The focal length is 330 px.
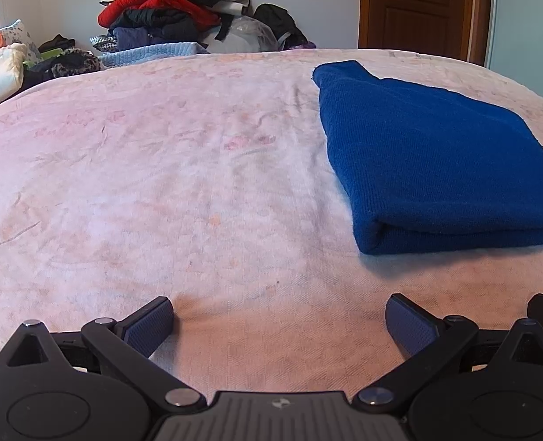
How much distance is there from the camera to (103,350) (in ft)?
0.241

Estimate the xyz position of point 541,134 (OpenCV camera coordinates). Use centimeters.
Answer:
(37.1, -11.9, 32.7)

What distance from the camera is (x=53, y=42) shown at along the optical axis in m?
2.048

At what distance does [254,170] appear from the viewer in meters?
0.255

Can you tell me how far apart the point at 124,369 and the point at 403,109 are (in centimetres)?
27.0

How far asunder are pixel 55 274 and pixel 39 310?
1.13 inches

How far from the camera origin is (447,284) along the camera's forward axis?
157 mm

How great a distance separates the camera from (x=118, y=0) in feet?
5.001

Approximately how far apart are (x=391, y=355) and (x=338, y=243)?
2.98 inches

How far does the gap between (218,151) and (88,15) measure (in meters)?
2.870

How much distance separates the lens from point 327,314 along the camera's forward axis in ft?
0.488

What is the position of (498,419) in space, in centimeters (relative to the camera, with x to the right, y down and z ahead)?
(4.3, 3.8, 4.2)

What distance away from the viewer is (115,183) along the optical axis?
25.0cm

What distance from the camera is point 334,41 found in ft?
7.353

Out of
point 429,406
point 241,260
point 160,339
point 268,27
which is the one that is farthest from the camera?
point 268,27

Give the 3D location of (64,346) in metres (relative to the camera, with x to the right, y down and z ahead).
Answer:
(-0.062, 0.038, 0.079)

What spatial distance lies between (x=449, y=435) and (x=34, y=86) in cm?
102.9

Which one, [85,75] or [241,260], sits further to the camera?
[85,75]

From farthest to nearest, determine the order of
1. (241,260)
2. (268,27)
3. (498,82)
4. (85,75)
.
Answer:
(268,27) → (85,75) → (498,82) → (241,260)

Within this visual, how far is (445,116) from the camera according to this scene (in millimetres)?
251

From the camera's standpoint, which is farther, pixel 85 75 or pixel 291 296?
pixel 85 75

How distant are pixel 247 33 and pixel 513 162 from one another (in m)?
1.974

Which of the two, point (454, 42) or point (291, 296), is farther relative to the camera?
point (454, 42)
